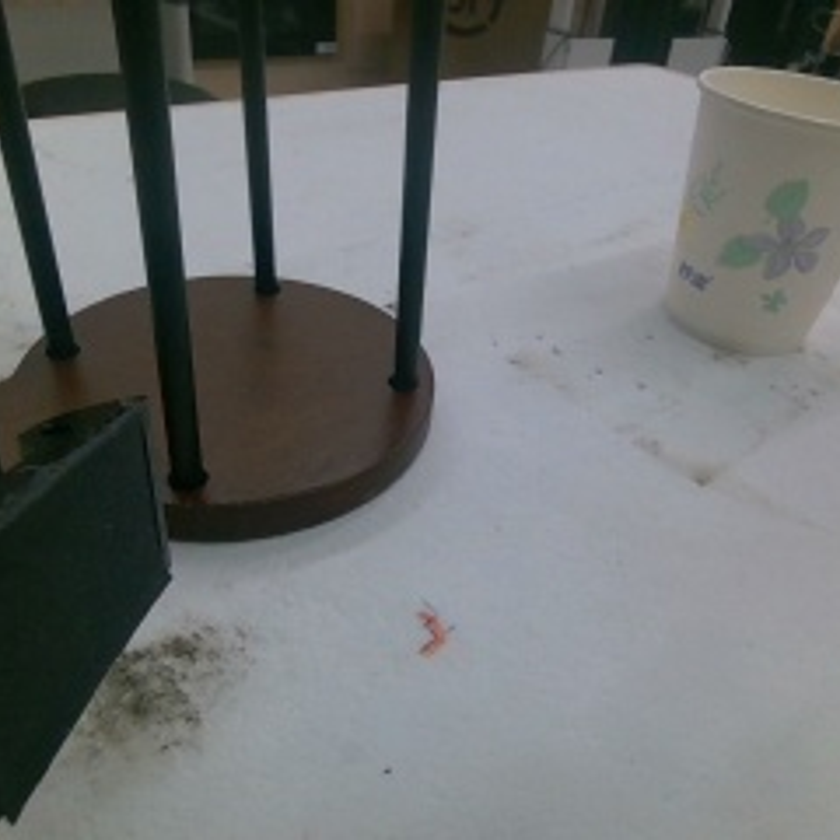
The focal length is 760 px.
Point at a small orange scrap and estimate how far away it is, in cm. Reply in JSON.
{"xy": [428, 621], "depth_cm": 15.6}
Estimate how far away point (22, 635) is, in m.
0.063
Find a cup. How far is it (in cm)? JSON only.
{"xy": [806, 138], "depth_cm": 21.9}
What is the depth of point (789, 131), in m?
0.220
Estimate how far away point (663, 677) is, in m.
0.152
